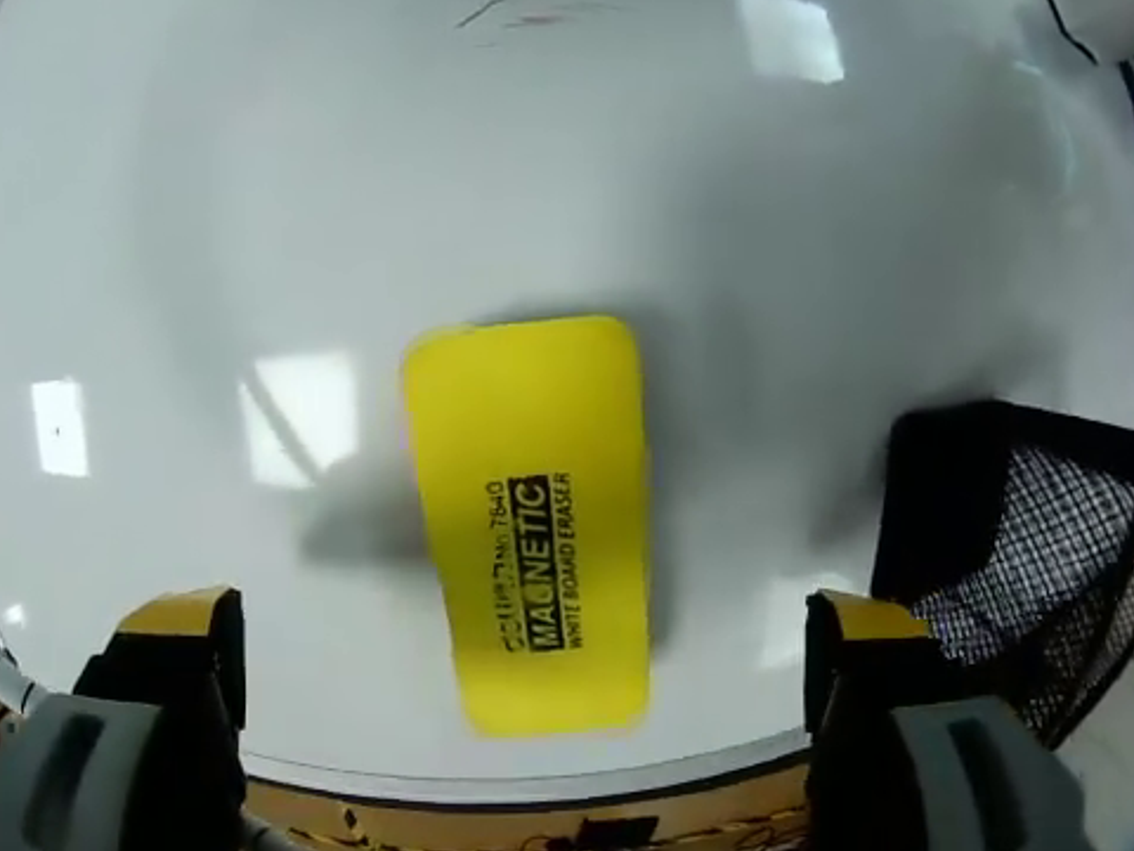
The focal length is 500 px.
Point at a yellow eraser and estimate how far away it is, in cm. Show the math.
Position in the image: (525, 410)
Edge pixels: (428, 540), (646, 516)
Apparent span = sqrt((646 - 428)^2 + (540 - 516)^2) = 219 px
True span: about 4.9 cm
Distance from the camera = focal length * true span / apparent span = 500 * 4.9 / 219 = 11.2 cm
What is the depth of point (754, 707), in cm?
14.2
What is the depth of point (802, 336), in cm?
12.7
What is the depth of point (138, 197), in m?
0.121
